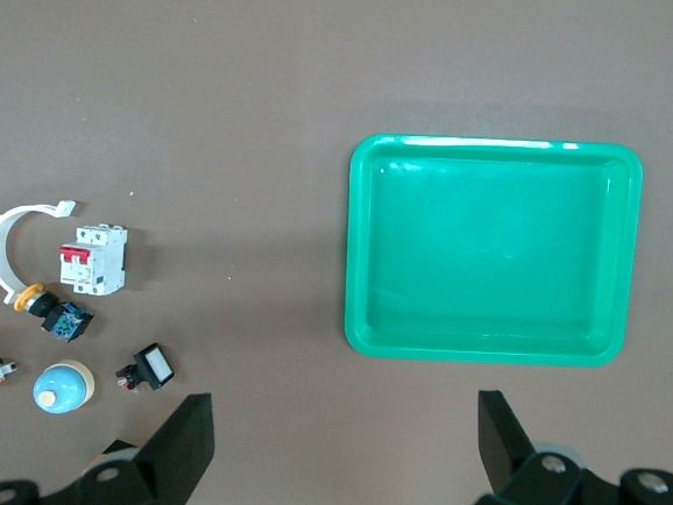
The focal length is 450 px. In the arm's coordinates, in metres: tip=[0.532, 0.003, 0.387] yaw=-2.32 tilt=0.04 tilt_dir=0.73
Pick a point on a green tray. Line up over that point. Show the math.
Green tray: at (490, 246)
Where the gripper would land: (377, 249)
Error right in the image ≈ 0.137 m
Error up in the image ≈ 0.004 m
Image right, in the arm's axes = (cos(yaw), sin(yaw)) = (cos(-2.32), sin(-2.32)) = (-0.681, -0.732)
Image up, in the arm's axes = (-sin(yaw), cos(yaw)) = (0.732, -0.681)
Move = error right × image right + error up × image up = 0.137 × (-0.681, -0.732) + 0.004 × (0.732, -0.681) = (-0.090, -0.103) m
Target = tip + move = (0.532, 0.003) + (-0.090, -0.103) = (0.442, -0.100) m
Length of the move = √((-0.090)² + (-0.103)²) = 0.137 m
Already lined up (within 0.02 m)? 0.137 ≥ 0.02, so no
